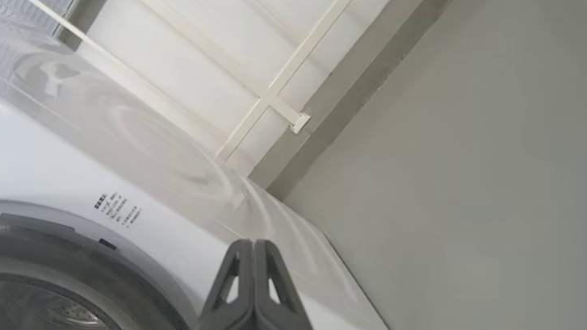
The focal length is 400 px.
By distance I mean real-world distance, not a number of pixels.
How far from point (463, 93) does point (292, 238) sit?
447 mm

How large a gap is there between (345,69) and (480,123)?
558mm

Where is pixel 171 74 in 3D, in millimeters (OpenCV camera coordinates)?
(-355, -263, 1134)

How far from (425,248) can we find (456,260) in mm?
66

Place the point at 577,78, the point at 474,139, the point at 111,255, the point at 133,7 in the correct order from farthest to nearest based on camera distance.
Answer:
the point at 133,7 > the point at 474,139 > the point at 577,78 > the point at 111,255

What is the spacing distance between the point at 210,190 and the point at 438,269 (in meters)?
0.363

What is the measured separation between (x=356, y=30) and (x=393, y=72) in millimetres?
255

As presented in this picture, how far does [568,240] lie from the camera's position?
1.648 ft

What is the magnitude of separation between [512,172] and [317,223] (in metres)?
0.456

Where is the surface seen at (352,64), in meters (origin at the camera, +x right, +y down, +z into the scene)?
(0.166, -0.292, 1.207)

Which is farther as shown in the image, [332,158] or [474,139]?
[332,158]

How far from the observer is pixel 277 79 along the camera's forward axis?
121.6 cm

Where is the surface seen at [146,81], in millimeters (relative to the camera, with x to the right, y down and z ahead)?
(-427, -242, 1123)

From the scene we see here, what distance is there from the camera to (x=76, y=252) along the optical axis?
36.5cm

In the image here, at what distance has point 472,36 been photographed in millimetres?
900

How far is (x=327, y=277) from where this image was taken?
1.967 feet

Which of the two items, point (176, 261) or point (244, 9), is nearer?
point (176, 261)

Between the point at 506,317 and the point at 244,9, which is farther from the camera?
the point at 244,9

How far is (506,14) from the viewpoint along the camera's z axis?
84.4cm

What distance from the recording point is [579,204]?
517 mm

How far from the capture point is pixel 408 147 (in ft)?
2.839

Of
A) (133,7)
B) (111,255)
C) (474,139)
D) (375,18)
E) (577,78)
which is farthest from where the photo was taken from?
(375,18)

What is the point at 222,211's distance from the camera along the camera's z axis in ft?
1.685
